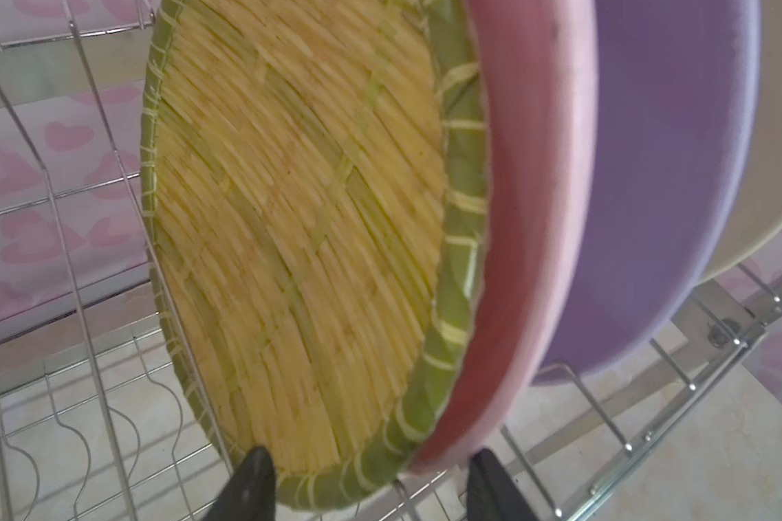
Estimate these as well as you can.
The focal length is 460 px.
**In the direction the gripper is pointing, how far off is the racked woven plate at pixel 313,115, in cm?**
6.4 cm in the pointing direction.

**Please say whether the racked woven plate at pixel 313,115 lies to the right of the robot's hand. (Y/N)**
N.

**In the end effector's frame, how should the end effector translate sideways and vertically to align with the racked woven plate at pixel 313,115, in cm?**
Go 1.6 cm to the left and 5.2 cm up.

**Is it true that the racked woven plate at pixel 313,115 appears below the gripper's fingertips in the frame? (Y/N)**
N.

